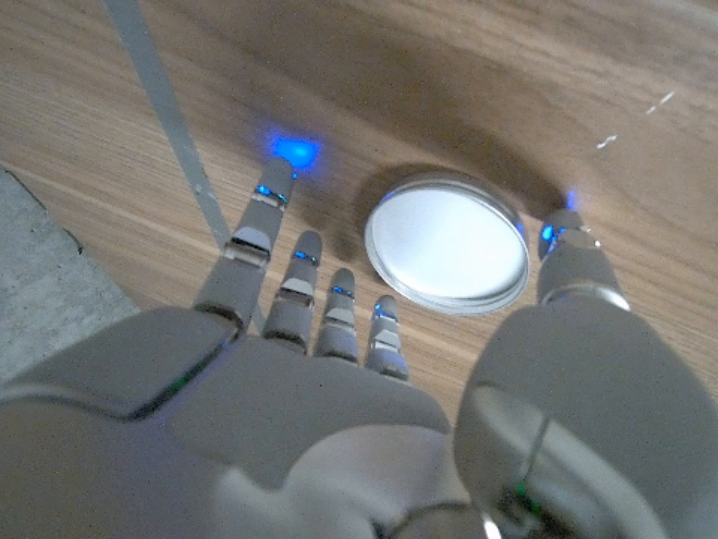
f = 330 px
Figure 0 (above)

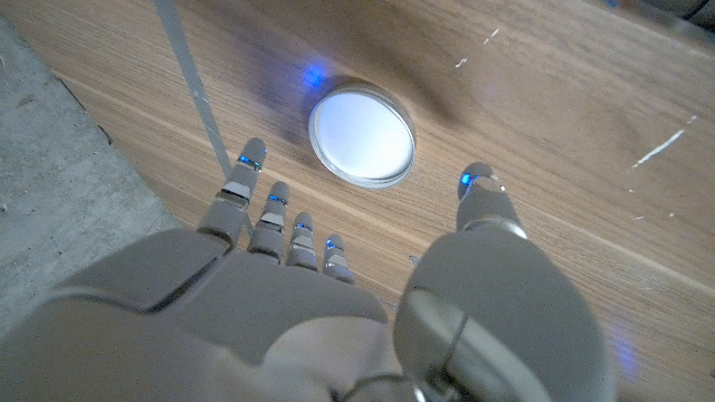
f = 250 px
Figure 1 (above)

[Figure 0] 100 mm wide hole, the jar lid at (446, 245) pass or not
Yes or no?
yes
